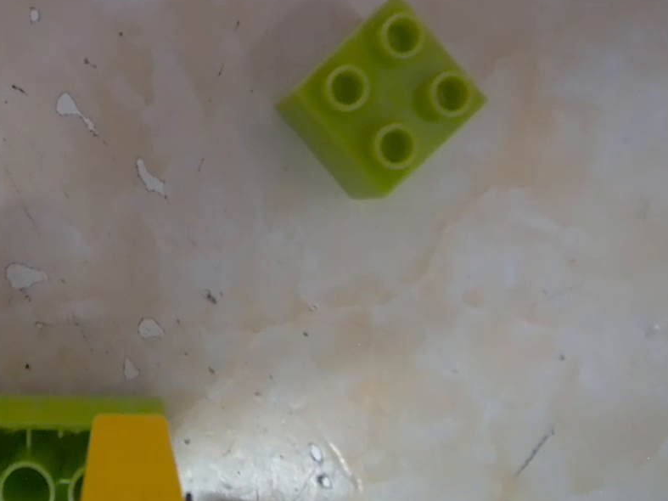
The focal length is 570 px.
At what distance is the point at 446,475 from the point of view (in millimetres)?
173

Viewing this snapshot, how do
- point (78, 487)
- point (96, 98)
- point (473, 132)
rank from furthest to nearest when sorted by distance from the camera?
point (473, 132) > point (96, 98) > point (78, 487)

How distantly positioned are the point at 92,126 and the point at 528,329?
12.5cm

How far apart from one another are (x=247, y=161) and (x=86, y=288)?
0.053 meters

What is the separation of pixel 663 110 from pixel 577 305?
0.052 metres

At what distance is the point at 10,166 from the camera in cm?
13.0

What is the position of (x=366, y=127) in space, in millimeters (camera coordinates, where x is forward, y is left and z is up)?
(140, -6, 26)

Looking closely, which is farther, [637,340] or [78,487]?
[637,340]

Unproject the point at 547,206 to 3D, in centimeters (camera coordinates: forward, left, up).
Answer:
(17.8, -5.1, 1.1)

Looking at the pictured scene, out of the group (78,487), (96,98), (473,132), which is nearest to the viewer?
(78,487)

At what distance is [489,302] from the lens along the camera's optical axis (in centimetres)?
17.4

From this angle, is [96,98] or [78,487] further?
[96,98]

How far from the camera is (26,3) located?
130 mm

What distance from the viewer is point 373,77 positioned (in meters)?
0.140

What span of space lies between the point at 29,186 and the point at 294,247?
0.072 m

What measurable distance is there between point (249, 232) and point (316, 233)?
1.7cm

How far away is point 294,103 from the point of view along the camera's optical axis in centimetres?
14.2

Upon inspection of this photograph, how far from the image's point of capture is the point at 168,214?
0.145 metres

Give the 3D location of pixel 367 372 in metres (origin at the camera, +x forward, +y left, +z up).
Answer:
(0.165, -0.006, -0.030)

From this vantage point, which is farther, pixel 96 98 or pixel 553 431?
pixel 553 431

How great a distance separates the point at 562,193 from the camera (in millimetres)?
179

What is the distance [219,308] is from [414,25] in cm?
7.7

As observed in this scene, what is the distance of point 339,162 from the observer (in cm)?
14.6
